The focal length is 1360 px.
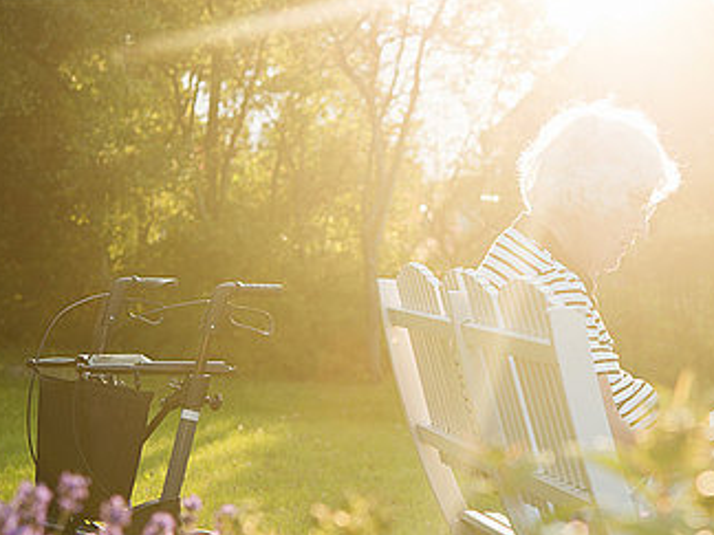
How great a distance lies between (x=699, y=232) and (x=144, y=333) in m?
7.84

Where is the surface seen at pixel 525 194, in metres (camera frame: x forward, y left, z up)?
(4.79, -0.60, 0.26)

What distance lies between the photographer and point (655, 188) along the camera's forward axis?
4.42 metres

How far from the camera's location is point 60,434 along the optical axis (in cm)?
538

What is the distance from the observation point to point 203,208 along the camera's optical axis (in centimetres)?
2151

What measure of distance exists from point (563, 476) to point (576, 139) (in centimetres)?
121

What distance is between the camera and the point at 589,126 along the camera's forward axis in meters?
4.37

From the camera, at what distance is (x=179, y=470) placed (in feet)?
18.1

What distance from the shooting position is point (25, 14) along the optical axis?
18.5 metres

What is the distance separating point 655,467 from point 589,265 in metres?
2.71

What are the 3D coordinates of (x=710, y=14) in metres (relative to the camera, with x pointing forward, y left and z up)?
(25.01, -6.60, 4.73)

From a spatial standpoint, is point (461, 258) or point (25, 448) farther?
point (461, 258)

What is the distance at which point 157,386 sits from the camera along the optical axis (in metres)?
17.4

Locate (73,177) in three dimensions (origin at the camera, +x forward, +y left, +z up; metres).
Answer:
(20.16, 4.14, 1.32)

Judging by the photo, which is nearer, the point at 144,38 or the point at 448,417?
the point at 448,417

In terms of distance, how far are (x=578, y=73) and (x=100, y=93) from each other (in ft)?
35.1

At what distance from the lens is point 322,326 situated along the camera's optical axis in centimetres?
1964

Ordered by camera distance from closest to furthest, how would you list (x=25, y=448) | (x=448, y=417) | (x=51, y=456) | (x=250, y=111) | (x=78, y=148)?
1. (x=448, y=417)
2. (x=51, y=456)
3. (x=25, y=448)
4. (x=78, y=148)
5. (x=250, y=111)

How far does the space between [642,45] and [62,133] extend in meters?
10.9

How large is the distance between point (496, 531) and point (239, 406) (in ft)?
38.7

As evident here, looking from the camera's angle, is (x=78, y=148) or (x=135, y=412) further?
(x=78, y=148)

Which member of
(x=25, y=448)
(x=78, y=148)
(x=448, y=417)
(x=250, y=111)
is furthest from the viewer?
(x=250, y=111)

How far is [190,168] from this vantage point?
2121cm
